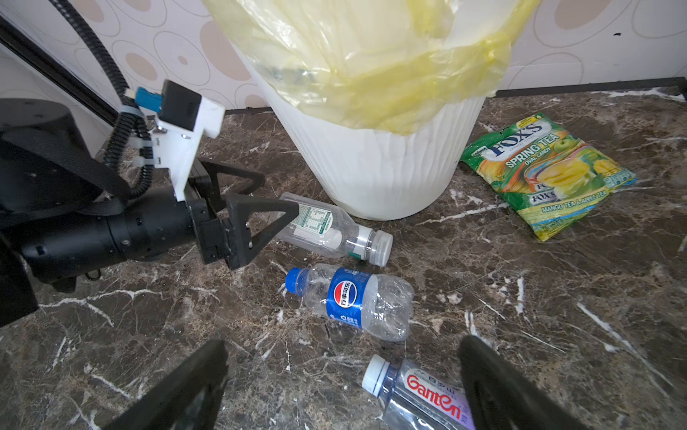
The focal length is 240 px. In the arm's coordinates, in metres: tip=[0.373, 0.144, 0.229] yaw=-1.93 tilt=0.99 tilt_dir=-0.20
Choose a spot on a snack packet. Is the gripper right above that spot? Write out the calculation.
Snack packet: pixel (552, 176)
Spot straight below the gripper: (383, 353)
Offset right in the image ≈ 0.220 m
Offset up in the image ≈ 0.173 m
Image right, in the arm's axes = (cos(yaw), sin(yaw)) = (cos(-1.93), sin(-1.93)) = (-0.352, -0.936)
Image up, in the arm's axes = (-sin(yaw), cos(yaw)) = (0.936, -0.352)
Move = offset right × image right + offset up × image up = 0.220 × (-0.352, -0.936) + 0.173 × (0.936, -0.352) = (0.084, -0.267) m
New position = tip + move = (0.373, 0.144) + (0.084, -0.267) = (0.457, -0.123) m
Length of the move = √(0.084² + (-0.267)²) = 0.280 m
Lined up (within 0.02 m)? 0.280 ≥ 0.02, so no
